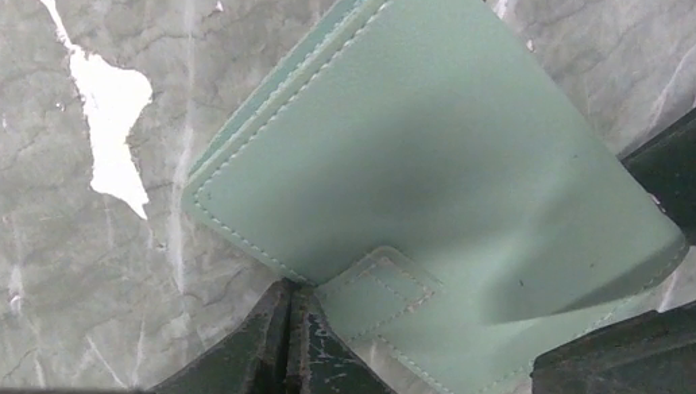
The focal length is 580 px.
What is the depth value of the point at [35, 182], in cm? Approximately 12.4cm.
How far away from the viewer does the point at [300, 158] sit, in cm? I'd estimate 12.3cm.
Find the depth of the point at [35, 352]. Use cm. Maybe 13.1cm.
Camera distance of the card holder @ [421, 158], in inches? The card holder @ [421, 158] sits about 4.9in away.
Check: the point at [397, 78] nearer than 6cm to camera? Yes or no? no
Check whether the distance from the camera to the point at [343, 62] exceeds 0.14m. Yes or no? no
